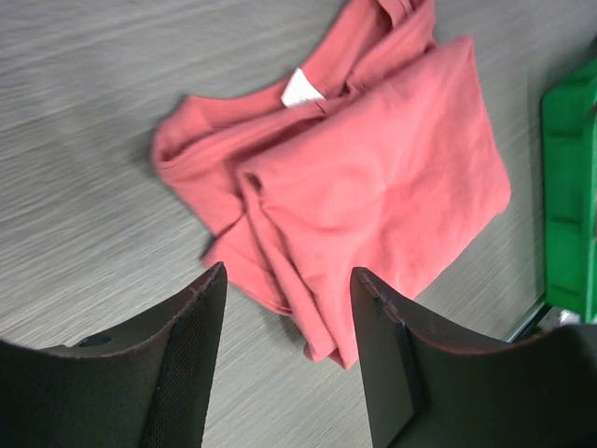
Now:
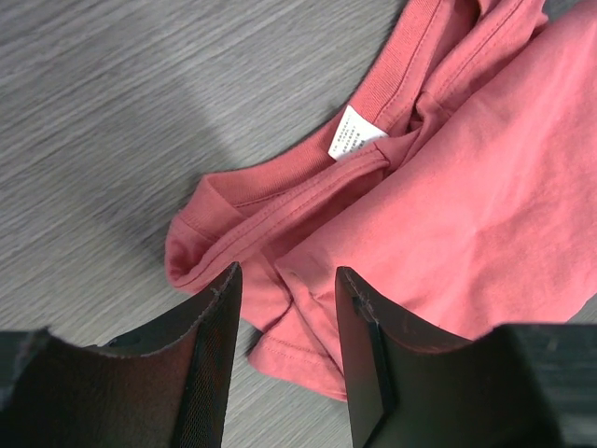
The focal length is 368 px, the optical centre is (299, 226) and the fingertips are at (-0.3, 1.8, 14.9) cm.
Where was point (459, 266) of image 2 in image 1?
[372, 212]
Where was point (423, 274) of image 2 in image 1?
[345, 209]
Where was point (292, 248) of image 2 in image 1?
[250, 158]
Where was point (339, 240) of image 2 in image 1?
[284, 161]
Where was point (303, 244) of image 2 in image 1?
[258, 157]
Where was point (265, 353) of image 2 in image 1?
[217, 255]
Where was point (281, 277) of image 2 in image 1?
[238, 185]
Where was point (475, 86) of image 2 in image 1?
[387, 76]
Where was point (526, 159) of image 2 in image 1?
[421, 136]
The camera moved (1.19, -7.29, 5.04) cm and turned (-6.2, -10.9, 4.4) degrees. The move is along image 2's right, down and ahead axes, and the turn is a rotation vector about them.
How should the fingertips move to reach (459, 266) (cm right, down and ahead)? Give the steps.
In image 1: (372, 212)
Lens distortion: small
Corrected for the turn = (372, 212) rotated by (6.2, 10.9, -4.4) degrees = (447, 161)
Disparity in y = 161 − 266 = -105 px
Pixels from centre = 161 − 226 = -65 px
Depth = (focal length × move down − pixels from centre × move ahead) / disparity = (368 × (-7.29) − (-65) × 5.04) / (-105) = (-2682.72 − (-327.6)) / (-105) = -2355.12 / (-105) = 22.4 cm
Right of the camera = (x − centre x) × depth / focal length = (459 − 299) × 22.4 / 368 = 9.7 cm
Down from the camera = (y − centre y) × depth / focal length = (266 − 226) × 22.4 / 368 = 2.4 cm
From the fingertips = (right, down, depth) − fingertips = (9.7, 2.4, 22.4) − (-0.3, 1.8, 14.9) = (10.0, 0.6, 7.5) cm
Is that point where the fingertips would close? no
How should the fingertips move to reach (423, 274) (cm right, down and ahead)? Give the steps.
In image 1: (345, 209)
Lens distortion: small
Corrected for the turn = (345, 209) rotated by (6.2, 10.9, -4.4) degrees = (417, 161)
Disparity in y = 161 − 274 = -113 px
Pixels from centre = 161 − 226 = -65 px
Depth = (focal length × move down − pixels from centre × move ahead) / disparity = (368 × (-7.29) − (-65) × 5.04) / (-113) = (-2682.72 − (-327.6)) / (-113) = -2355.12 / (-113) = 20.8 cm
Right of the camera = (x − centre x) × depth / focal length = (423 − 299) × 20.8 / 368 = 7.0 cm
Down from the camera = (y − centre y) × depth / focal length = (274 − 226) × 20.8 / 368 = 2.7 cm
From the fingertips = (right, down, depth) − fingertips = (7.0, 2.7, 20.8) − (-0.3, 1.8, 14.9) = (7.3, 0.9, 5.9) cm
Is that point where the fingertips would close? no
